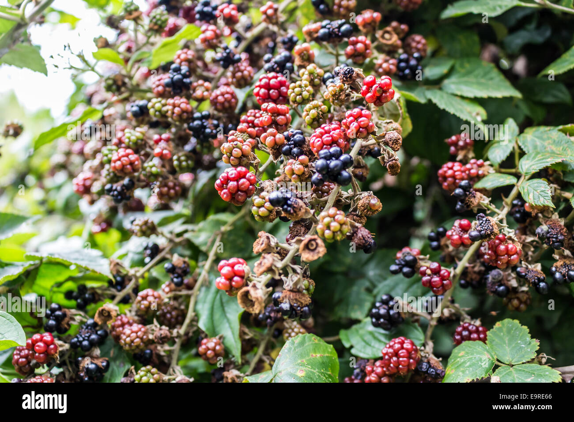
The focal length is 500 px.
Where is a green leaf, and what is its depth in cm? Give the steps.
Location: (76, 259)
Edges: (27, 253), (108, 263)
Span in the image = √((108 - 27)² + (263 - 253)²) = 82 px
Actual span ≈ 4.4 cm
Depth = focal length × actual span / span in the image = 500 × 4.4 / 82 = 26.8 cm
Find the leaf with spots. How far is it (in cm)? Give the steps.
Location: (306, 361)
Edges: (273, 364), (338, 359)
Span in the image = √((338 - 273)² + (364 - 359)²) = 65 px
Actual span ≈ 2.8 cm
Depth = focal length × actual span / span in the image = 500 × 2.8 / 65 = 21.5 cm
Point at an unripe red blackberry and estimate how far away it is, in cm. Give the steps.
Location: (236, 185)
Edges: (217, 191), (256, 178)
Span in the image = √((256 - 217)² + (191 - 178)²) = 41 px
Actual span ≈ 1.6 cm
Depth = focal length × actual span / span in the image = 500 × 1.6 / 41 = 19.5 cm
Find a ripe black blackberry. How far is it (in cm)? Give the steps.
Location: (291, 307)
Edges: (271, 299), (310, 315)
Span in the image = √((310 - 271)² + (315 - 299)²) = 42 px
Actual span ≈ 1.7 cm
Depth = focal length × actual span / span in the image = 500 × 1.7 / 42 = 20.2 cm
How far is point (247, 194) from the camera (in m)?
0.196
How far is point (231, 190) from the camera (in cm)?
19.3
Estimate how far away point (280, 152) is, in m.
0.208
